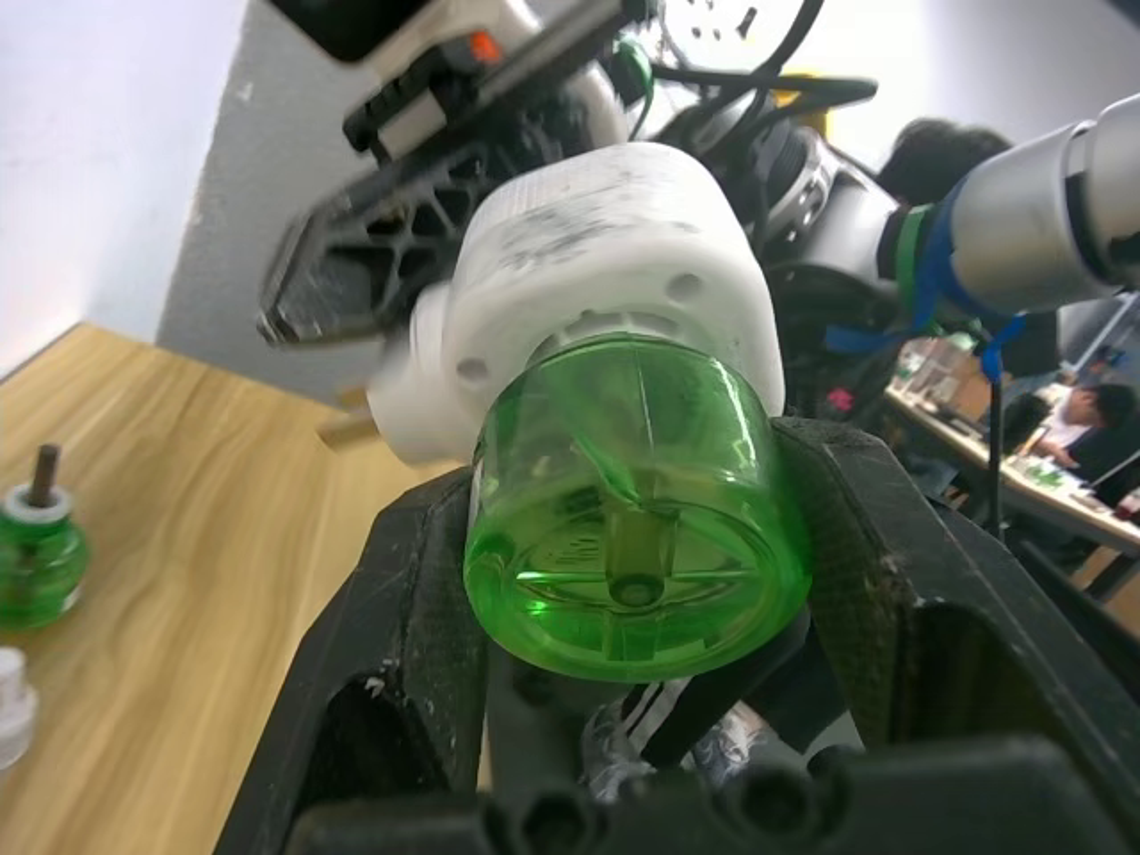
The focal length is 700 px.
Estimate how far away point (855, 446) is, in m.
0.08
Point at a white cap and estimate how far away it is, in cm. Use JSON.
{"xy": [18, 695], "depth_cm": 24.8}
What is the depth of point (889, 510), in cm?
7.0
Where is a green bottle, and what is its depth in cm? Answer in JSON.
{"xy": [638, 538], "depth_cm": 8.1}
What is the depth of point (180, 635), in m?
0.34
